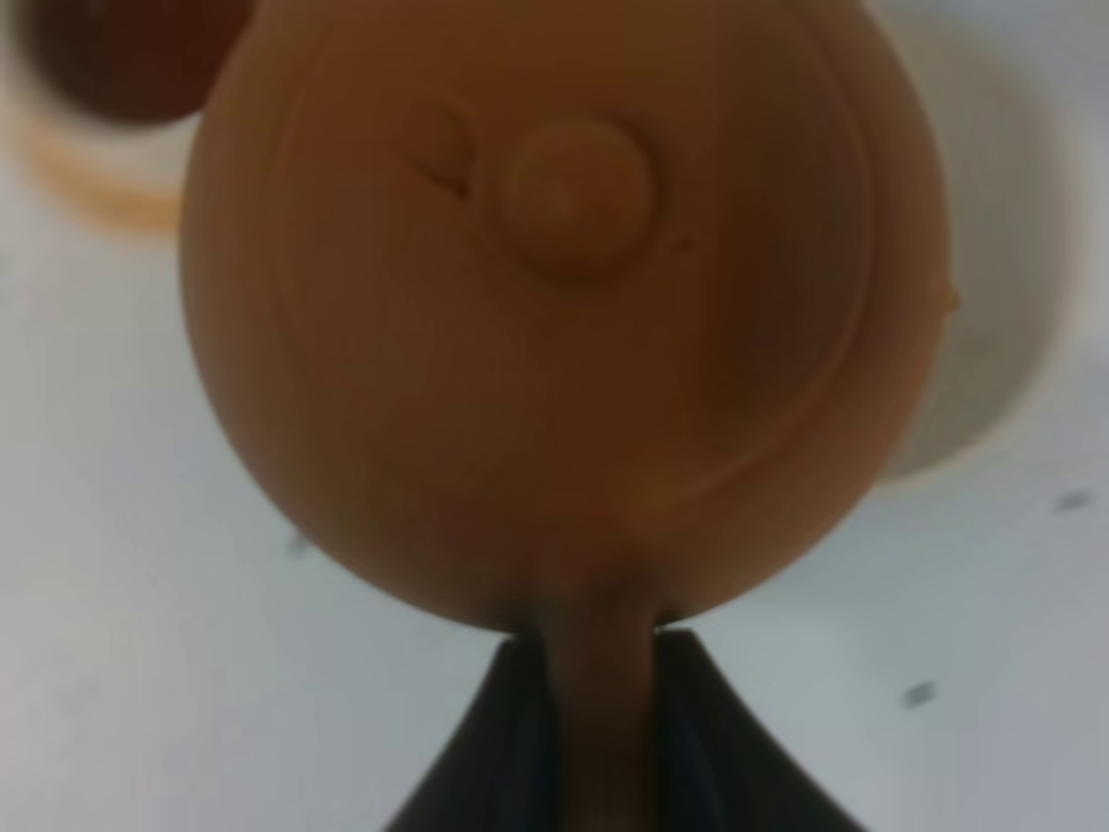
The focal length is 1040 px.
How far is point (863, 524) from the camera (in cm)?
26.2
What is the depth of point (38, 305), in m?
0.24
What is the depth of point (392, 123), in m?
0.15
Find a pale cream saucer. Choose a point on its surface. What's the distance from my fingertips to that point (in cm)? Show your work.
Where the fingertips would meet: at (591, 690), depth ≈ 12.0 cm
Pale cream saucer: at (997, 330), depth ≈ 25.7 cm
Ahead = object depth - fingertip depth = 25.7 - 12.0 = 13.7 cm
Right of the fingertips ≈ 10.4 cm
Down from the fingertips ≈ -5.3 cm
Straight-line distance = √(ahead² + right² + down²) = √(13.7² + 10.4² + (-5.3)²) = 18.0 cm
